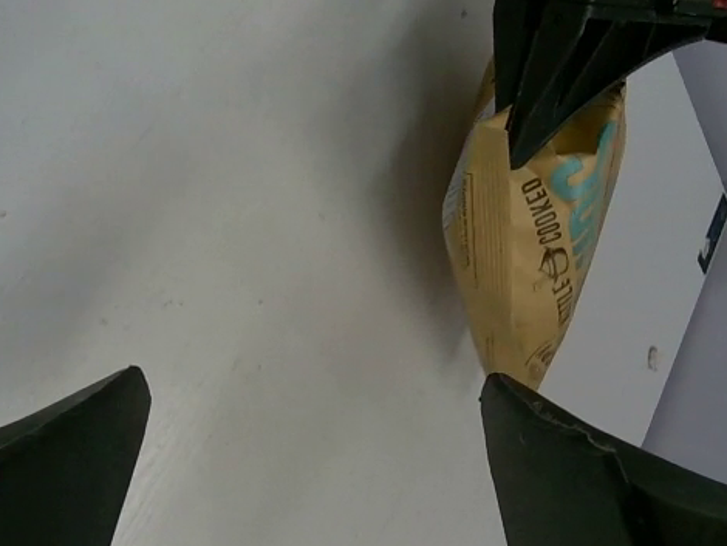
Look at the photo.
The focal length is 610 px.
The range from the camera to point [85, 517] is 111 millimetres.
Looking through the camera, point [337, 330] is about 387 millimetres away.
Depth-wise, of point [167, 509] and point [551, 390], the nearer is point [167, 509].
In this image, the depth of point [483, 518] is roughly 492 millimetres.
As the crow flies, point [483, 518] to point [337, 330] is 229 millimetres.
